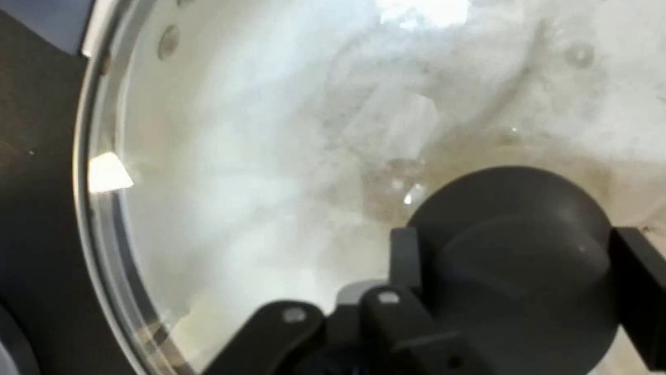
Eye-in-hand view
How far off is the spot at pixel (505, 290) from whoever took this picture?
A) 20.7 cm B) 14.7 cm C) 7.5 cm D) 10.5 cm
B

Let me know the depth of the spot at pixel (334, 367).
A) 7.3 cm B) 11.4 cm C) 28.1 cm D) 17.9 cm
B

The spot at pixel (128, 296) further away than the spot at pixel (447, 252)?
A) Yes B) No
A

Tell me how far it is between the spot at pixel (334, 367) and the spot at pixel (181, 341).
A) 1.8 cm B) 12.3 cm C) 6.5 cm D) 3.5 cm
B

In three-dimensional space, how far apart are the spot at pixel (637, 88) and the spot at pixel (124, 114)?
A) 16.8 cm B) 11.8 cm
A

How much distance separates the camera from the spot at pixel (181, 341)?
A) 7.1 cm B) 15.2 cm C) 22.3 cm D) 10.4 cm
C

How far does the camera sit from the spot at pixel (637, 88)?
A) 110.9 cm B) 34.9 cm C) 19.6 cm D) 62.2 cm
C

